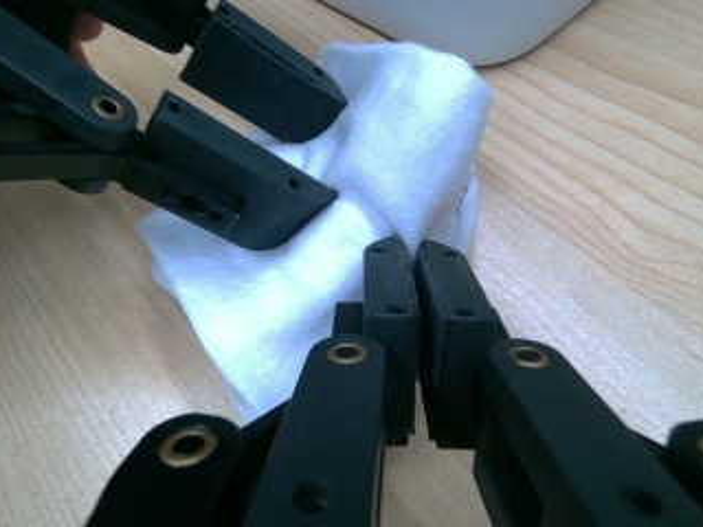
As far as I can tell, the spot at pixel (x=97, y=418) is 0.13 m from the camera.
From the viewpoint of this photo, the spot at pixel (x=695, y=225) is 0.13 m away.
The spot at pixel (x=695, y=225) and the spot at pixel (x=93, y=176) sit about 0.15 m from each other.
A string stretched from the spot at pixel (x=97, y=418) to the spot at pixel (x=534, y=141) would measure 0.15 m.
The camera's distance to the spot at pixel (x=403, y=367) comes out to 0.08 m.
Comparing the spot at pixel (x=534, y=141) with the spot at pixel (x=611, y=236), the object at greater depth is the spot at pixel (x=534, y=141).
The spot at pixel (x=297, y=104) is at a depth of 0.13 m.
